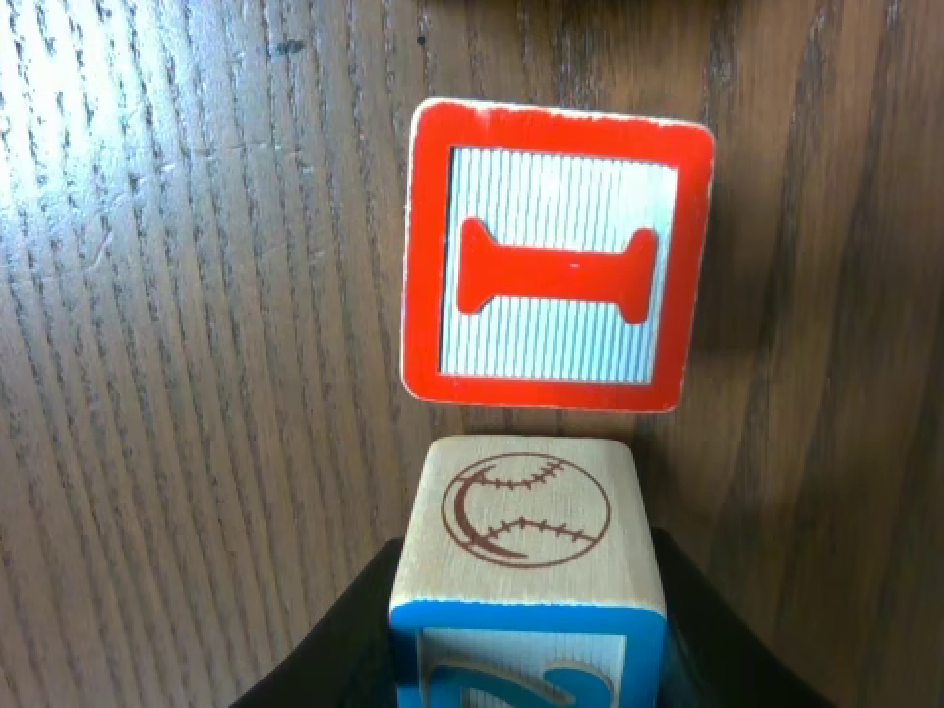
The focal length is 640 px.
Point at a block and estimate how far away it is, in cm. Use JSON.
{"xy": [528, 600], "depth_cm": 6.9}
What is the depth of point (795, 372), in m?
0.104
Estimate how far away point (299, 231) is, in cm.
9.2
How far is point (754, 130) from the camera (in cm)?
9.4
